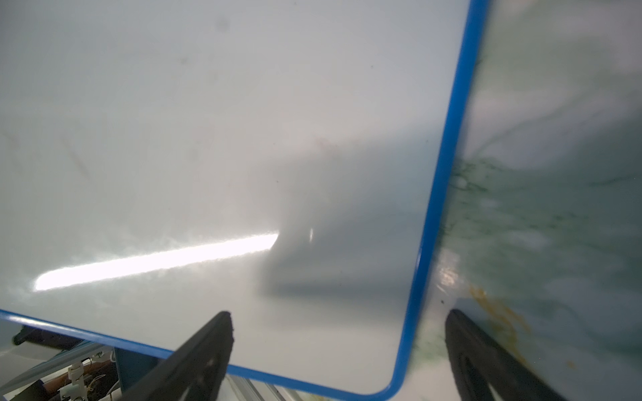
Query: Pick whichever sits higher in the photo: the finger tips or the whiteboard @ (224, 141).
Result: the whiteboard @ (224, 141)
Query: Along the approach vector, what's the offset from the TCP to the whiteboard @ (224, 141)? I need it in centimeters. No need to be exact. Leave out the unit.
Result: 4
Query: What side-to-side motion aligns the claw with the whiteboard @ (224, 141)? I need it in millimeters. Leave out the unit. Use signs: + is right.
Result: -50
